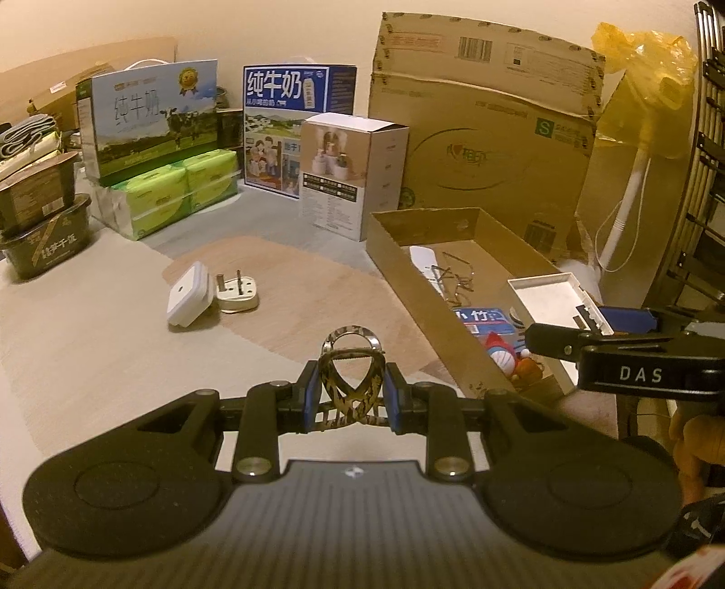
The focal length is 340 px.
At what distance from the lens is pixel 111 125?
406mm

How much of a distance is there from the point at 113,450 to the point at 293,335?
0.308m

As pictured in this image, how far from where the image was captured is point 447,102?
0.480 m

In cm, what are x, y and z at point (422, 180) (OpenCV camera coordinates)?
(12.4, -19.1, 57.4)

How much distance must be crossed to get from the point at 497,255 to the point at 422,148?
22.3 cm

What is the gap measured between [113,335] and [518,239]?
0.568 meters

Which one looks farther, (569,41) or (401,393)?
(569,41)

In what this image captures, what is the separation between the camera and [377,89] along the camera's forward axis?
529 mm

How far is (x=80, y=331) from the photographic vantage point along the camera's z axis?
314 millimetres

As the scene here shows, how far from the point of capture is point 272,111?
59.0 centimetres

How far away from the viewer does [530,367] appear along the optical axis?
0.959 ft

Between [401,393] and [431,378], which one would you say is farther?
[431,378]

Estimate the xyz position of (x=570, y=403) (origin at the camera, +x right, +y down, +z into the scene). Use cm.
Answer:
(23.5, 12.6, 29.6)

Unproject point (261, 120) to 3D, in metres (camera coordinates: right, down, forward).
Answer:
(-0.187, -0.340, 0.614)

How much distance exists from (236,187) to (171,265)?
278mm

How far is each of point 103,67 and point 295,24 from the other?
2.876ft

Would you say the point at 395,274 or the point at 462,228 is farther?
the point at 462,228

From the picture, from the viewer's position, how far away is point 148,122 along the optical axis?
46.8 centimetres

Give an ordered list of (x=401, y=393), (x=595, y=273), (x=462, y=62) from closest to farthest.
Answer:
(x=401, y=393) < (x=462, y=62) < (x=595, y=273)

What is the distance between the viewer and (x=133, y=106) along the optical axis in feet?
1.395

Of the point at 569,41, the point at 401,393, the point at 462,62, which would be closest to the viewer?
the point at 401,393

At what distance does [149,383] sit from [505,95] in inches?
23.93

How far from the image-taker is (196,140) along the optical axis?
1.907 feet
